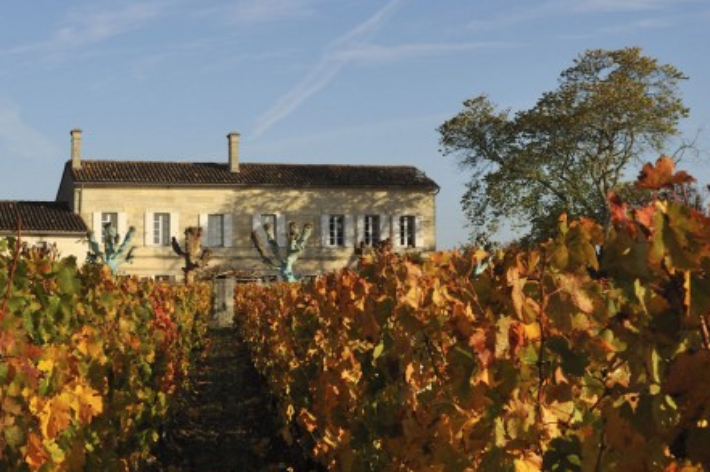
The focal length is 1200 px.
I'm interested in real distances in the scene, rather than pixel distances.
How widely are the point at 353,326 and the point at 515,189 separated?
39.5 m

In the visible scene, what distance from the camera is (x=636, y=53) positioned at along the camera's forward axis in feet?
146

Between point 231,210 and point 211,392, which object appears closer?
point 211,392

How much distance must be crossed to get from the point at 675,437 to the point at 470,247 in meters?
5.38

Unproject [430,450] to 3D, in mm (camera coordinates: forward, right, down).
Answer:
(5065, 300, 876)

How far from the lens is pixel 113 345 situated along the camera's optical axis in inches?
300

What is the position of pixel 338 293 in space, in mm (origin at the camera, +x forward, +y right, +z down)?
(8556, -123, 408)

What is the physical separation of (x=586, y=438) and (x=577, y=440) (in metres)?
0.31

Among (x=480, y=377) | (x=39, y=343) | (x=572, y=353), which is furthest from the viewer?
(x=39, y=343)

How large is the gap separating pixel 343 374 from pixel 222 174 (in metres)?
44.1

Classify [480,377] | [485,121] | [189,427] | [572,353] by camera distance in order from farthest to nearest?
[485,121], [189,427], [480,377], [572,353]

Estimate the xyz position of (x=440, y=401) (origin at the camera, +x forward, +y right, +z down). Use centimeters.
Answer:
(476, 32, 64)

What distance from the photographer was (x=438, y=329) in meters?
5.37

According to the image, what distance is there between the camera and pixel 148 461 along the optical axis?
9.52 m

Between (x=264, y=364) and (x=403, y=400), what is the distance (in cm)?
1028

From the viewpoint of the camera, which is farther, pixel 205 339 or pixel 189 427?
pixel 205 339

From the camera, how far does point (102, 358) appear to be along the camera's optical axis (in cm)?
686

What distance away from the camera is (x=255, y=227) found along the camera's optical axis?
5028 cm

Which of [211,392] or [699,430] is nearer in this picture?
[699,430]

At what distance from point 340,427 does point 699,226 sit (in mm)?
5146

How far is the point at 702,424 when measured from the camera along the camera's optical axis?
251cm

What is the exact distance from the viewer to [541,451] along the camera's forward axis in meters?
3.92

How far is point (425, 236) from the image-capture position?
52.6m
